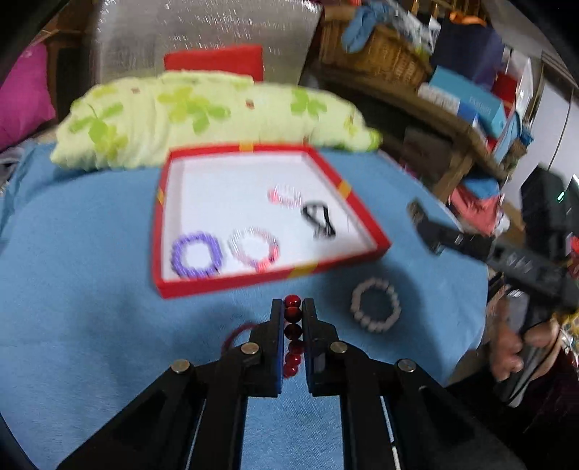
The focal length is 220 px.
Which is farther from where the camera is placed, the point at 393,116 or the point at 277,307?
the point at 393,116

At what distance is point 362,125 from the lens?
0.55m

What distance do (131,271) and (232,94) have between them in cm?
38.1

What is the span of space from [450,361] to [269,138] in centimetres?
48.6

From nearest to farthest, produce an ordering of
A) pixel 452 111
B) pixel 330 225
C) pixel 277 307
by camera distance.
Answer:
pixel 277 307 → pixel 330 225 → pixel 452 111

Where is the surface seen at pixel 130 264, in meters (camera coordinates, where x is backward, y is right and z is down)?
(-0.193, -0.170, 0.018)

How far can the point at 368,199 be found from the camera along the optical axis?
1.278 ft

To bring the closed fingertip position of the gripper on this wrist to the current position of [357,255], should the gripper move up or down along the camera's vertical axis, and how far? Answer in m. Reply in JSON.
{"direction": "up", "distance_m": 0.027}

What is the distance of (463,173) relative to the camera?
0.60m

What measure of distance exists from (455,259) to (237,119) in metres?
0.50

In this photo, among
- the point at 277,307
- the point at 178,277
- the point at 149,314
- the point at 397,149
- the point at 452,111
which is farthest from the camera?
the point at 397,149

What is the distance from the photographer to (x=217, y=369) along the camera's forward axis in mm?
62

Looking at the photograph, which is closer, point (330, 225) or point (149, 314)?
point (149, 314)

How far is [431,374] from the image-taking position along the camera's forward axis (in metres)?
0.18

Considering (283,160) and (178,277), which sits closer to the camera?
(178,277)

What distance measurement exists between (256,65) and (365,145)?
0.60 metres

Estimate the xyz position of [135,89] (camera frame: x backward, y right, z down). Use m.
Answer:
(-0.282, -0.315, -0.326)

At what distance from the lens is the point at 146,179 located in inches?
11.58

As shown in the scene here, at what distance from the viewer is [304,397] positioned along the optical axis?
6.12 inches

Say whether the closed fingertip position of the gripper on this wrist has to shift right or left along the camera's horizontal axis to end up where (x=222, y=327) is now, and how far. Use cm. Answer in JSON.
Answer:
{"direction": "left", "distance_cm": 5.9}

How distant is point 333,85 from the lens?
923mm

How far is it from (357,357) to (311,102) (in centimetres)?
51.6

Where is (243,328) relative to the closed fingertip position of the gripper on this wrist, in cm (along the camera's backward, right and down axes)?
(-5.3, -4.0, 3.6)

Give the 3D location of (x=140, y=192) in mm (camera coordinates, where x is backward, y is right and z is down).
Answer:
(-271, -224, -84)

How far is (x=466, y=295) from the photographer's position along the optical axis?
0.28m

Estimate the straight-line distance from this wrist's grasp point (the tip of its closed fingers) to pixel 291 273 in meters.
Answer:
0.09

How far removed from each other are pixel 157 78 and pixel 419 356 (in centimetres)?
89.2
